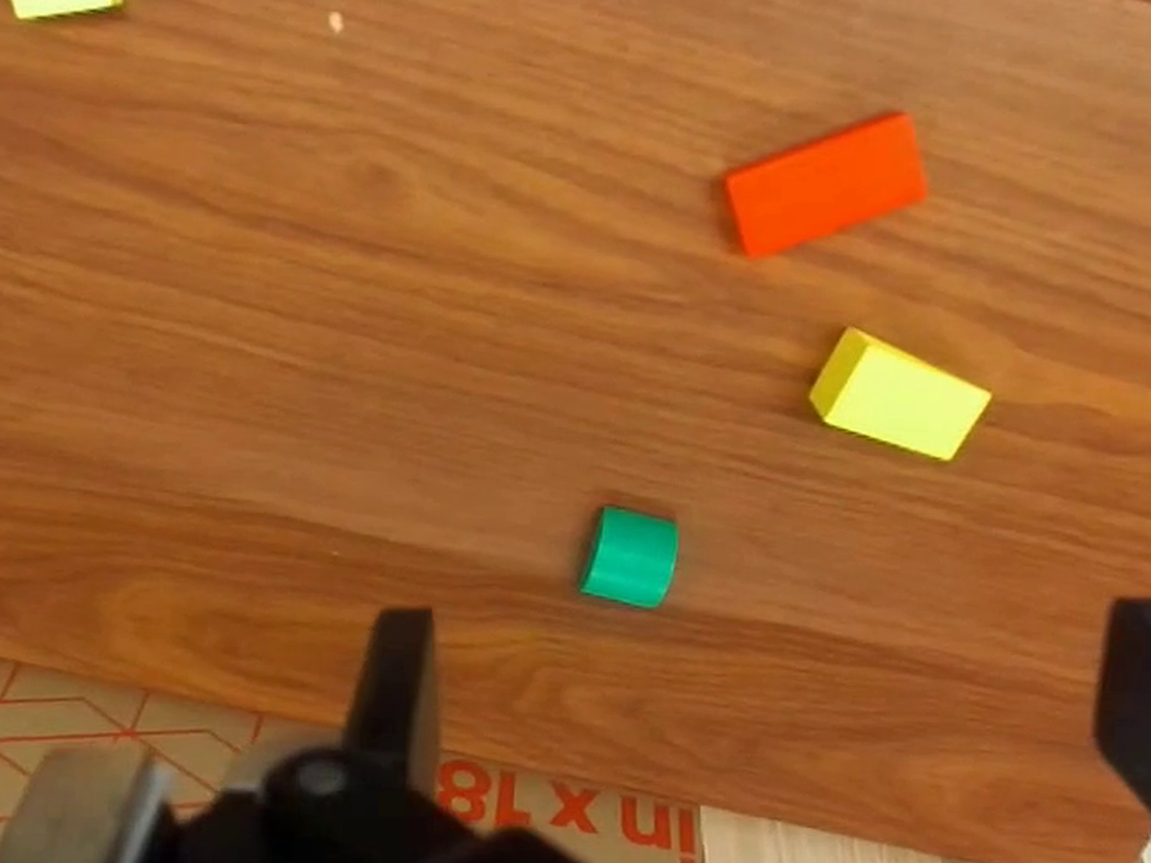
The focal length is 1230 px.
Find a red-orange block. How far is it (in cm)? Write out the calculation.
Pixel: (830, 185)
Edges: (735, 219), (918, 152)
Apparent size = sqrt((918 - 735)^2 + (219 - 152)^2) = 195 px
Real size ≈ 6.2 cm
Distance = focal length * real size / apparent size = 1230 * 6.2 / 195 = 39.1 cm
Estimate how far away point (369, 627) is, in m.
0.487
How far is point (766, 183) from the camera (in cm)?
40.3
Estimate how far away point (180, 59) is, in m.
0.396
